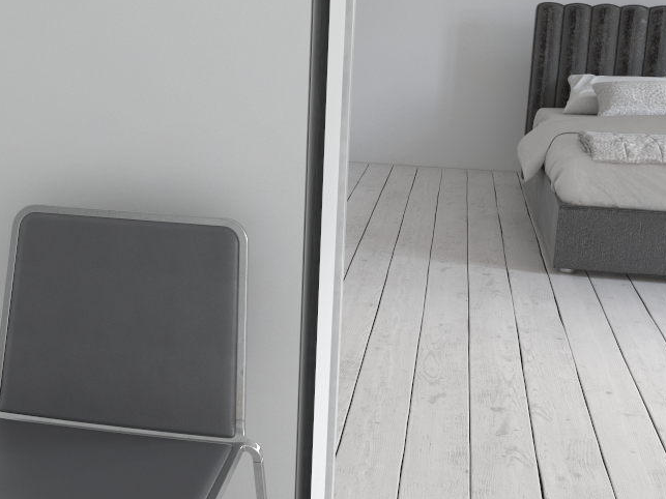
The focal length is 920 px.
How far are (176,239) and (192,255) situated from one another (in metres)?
0.04

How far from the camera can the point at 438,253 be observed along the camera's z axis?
436 cm

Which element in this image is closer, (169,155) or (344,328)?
(169,155)

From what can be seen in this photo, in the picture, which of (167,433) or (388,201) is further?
(388,201)

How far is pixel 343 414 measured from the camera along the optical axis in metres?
2.65

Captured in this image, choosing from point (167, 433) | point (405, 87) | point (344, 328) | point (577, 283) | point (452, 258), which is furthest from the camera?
point (405, 87)

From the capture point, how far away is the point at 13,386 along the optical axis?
158 cm

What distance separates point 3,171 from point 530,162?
347cm

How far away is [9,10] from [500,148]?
17.1ft

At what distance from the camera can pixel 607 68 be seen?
5774mm

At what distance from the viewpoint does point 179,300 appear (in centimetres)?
154

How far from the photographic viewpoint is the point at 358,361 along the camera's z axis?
3.04m

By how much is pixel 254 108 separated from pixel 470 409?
1456 millimetres

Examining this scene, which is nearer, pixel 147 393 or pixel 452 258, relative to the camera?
pixel 147 393

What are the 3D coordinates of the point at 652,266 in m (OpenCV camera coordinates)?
(1.37, 0.07, 4.02)

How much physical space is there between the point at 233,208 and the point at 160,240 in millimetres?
162

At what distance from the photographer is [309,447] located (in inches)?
75.2

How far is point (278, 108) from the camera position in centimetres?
158

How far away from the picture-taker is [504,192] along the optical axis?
19.1ft

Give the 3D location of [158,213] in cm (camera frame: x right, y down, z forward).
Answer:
(-29, -6, 154)

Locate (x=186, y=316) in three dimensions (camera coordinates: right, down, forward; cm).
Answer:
(-25, 11, 154)

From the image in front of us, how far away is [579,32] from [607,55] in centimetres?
22

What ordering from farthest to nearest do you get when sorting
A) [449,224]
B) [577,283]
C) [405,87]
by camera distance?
[405,87], [449,224], [577,283]
